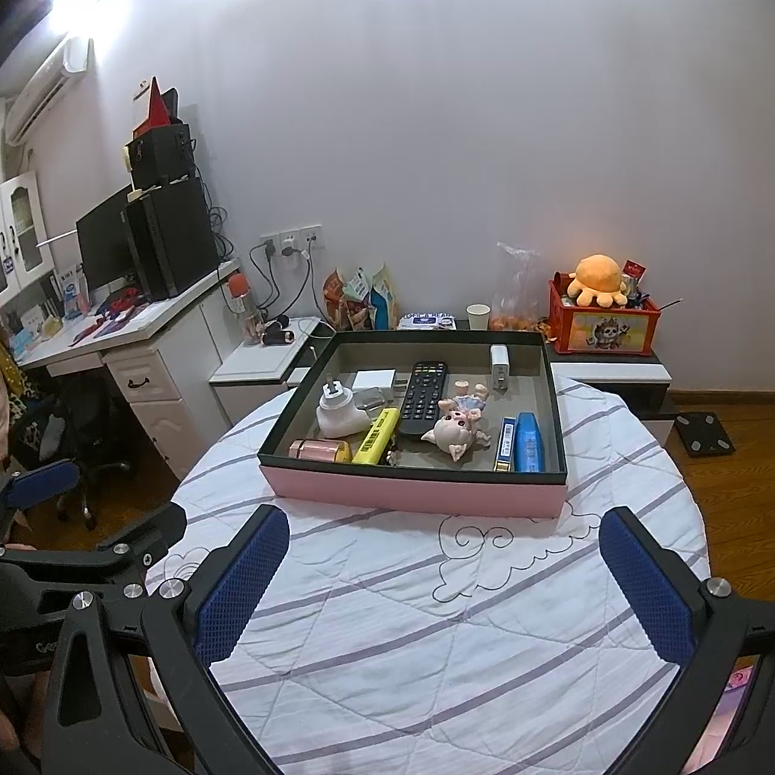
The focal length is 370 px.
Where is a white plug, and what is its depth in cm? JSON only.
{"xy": [338, 412], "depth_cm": 38.7}
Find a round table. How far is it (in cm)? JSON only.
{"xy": [449, 643], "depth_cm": 23.3}
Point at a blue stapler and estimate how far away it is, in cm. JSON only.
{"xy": [528, 444], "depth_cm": 36.2}
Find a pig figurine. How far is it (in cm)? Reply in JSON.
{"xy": [456, 435], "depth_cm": 35.8}
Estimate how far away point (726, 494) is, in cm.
105.9
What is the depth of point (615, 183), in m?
0.946
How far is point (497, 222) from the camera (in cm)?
107.7
